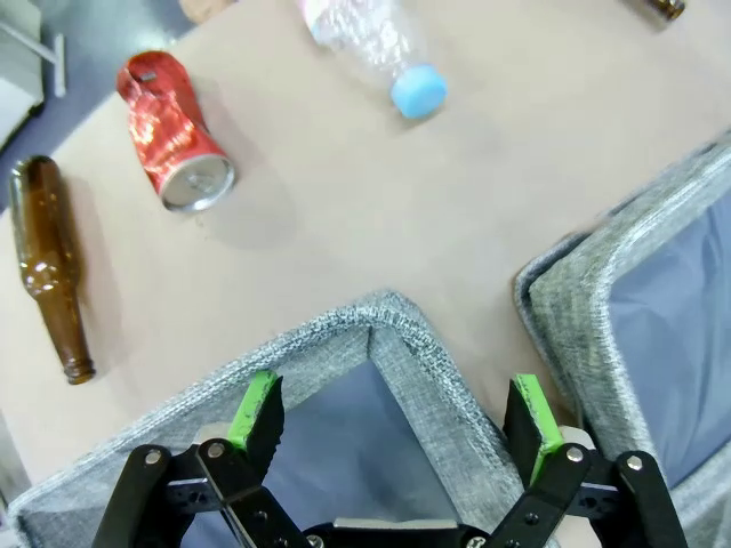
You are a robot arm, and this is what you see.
* **shiny red crushed can in view:** YES.
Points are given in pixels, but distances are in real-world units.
* **line length the spot at 663,29 to the spot at 607,47:** 87 millimeters.
